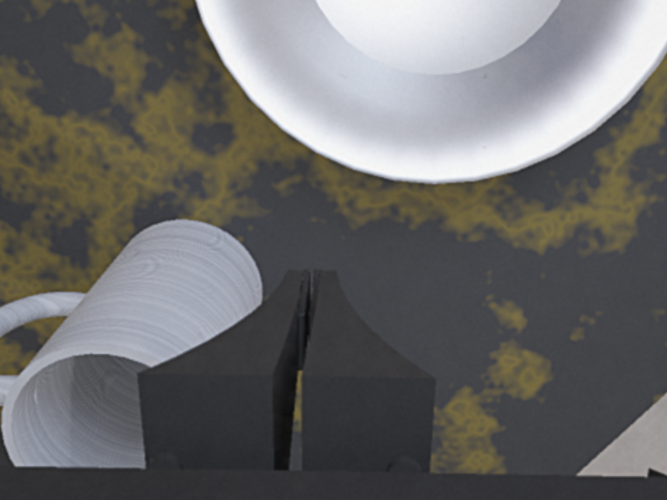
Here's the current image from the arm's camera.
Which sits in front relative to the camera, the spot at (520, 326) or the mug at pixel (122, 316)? mug at pixel (122, 316)
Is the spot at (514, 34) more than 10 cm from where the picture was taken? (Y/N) Y
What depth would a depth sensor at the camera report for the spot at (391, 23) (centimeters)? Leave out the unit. 26.1
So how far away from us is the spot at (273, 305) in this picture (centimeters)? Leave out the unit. 14.8
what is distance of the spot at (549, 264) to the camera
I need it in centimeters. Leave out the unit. 30.3
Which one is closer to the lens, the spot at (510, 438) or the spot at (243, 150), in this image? spot at (243, 150)
